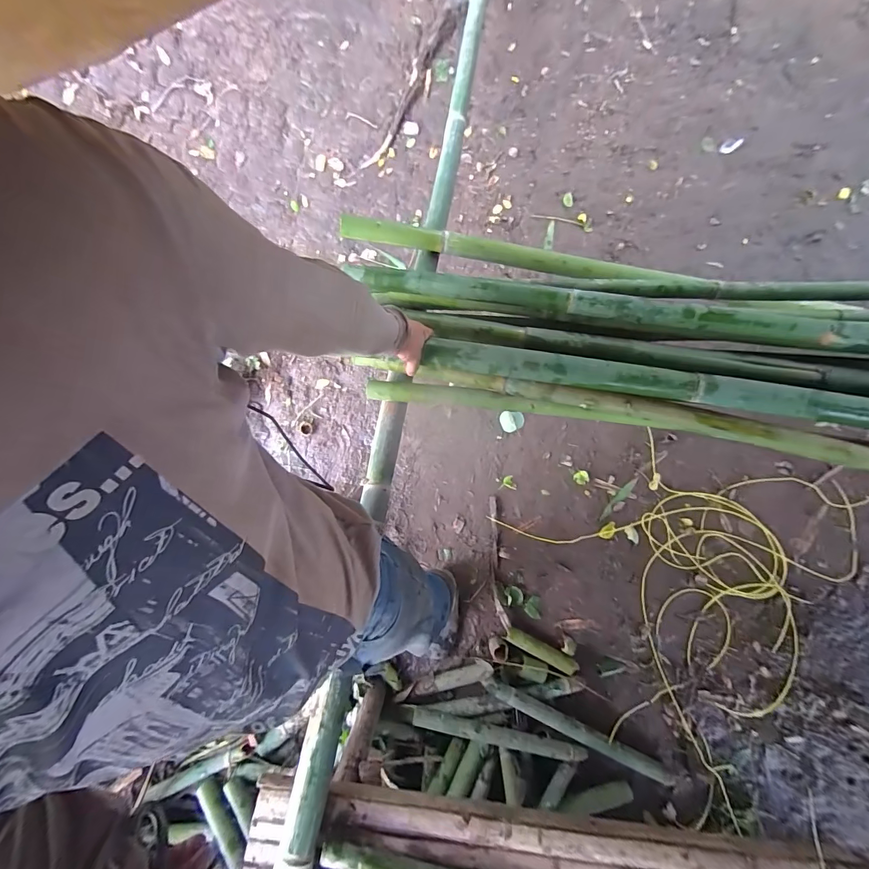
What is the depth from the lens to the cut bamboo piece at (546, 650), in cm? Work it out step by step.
Edges: (506, 631), (578, 671)
True span across the view ≈ 26.1 cm
Span in pixels = √((578 − 506)² + (671 − 631)²) = 82 px
Focal length ≈ 380 px
Depth = focal length × true span / span in pixels = 380 × 26.1 / 82 = 121.0 cm
